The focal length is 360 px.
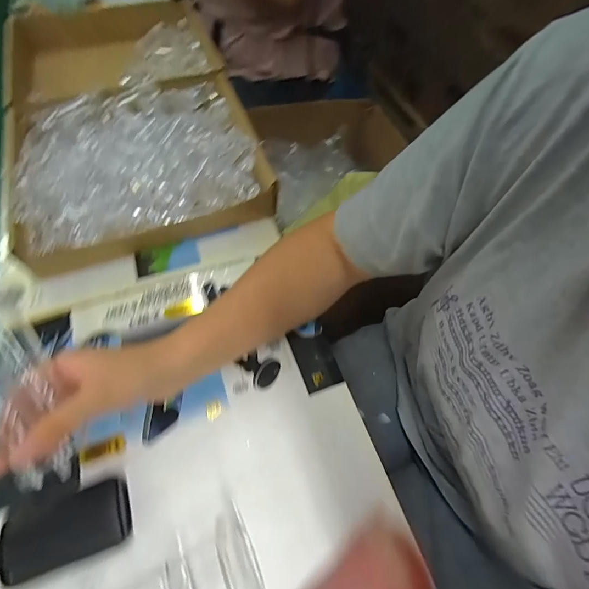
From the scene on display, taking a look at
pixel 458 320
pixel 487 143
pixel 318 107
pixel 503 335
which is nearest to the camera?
pixel 487 143

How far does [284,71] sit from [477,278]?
82.6cm

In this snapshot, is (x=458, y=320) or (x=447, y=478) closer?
(x=458, y=320)

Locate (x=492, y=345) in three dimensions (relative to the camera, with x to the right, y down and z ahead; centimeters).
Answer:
(14.4, 3.7, 26.2)

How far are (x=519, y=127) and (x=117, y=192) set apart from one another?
395 mm

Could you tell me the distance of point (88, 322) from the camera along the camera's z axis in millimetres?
400

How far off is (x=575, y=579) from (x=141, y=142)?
573 millimetres

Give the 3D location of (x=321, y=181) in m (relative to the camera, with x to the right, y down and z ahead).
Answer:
(0.063, -0.261, 0.830)

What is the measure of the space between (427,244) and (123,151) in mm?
396

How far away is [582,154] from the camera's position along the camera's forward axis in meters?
0.19

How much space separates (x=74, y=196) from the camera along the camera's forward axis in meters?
0.40

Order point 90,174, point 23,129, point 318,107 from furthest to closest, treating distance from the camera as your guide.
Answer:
point 318,107 → point 23,129 → point 90,174

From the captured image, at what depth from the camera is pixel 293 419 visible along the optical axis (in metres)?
0.35

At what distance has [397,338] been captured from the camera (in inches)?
18.46

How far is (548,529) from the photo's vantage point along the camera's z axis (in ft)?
0.78

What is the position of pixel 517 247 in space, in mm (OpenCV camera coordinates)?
(148, -31, 237)

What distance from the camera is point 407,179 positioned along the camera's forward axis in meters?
0.30

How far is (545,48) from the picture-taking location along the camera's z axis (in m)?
0.20

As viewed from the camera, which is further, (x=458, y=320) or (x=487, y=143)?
(x=458, y=320)

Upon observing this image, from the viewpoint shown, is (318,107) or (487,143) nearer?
(487,143)

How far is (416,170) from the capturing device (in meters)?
0.29

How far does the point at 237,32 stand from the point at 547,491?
104.0 cm

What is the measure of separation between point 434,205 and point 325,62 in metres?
0.85
